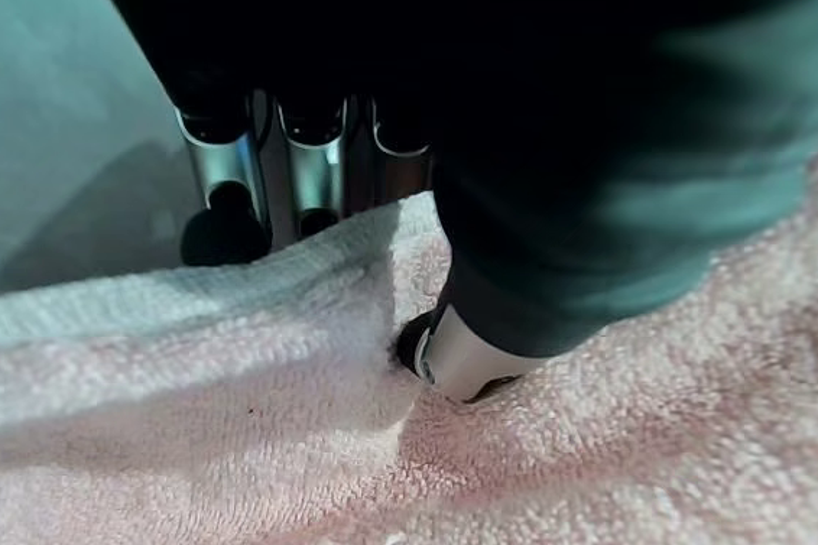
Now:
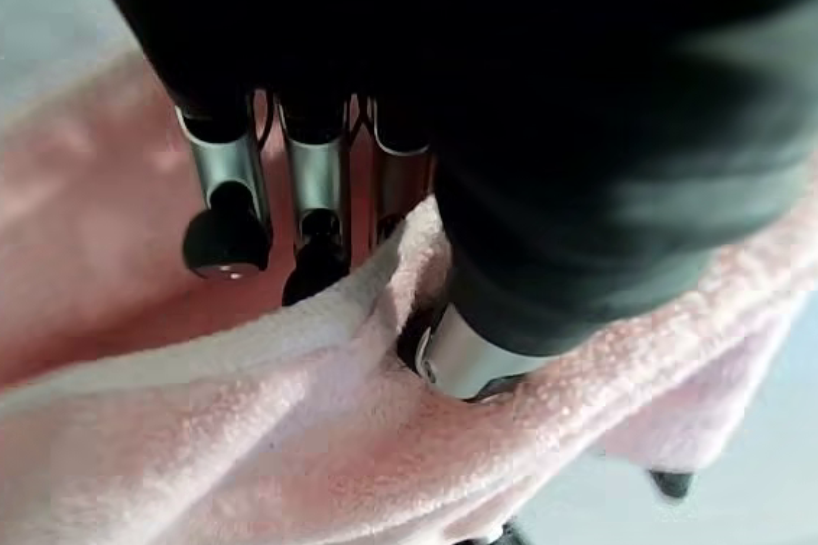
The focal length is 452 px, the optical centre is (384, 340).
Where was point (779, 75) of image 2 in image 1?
on the gripper
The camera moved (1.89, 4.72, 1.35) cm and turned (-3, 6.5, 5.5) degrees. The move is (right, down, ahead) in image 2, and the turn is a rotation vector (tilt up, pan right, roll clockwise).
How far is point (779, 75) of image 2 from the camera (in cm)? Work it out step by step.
In image 1: it moves with the camera, so can't triangulate
Depth by eye ≈ 4.2 cm
